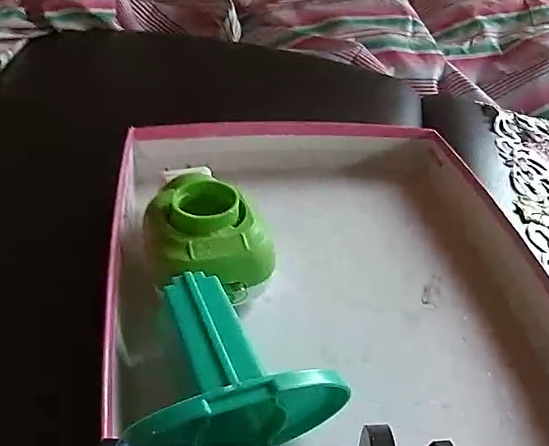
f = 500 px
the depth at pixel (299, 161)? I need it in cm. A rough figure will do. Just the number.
30
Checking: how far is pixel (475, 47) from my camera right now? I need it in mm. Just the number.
646
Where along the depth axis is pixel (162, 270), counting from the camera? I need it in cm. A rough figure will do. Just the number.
19
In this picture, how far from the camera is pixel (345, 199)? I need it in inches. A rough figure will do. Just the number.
11
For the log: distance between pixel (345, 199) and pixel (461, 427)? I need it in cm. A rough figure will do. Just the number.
15
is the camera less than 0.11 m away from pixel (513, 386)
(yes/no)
No
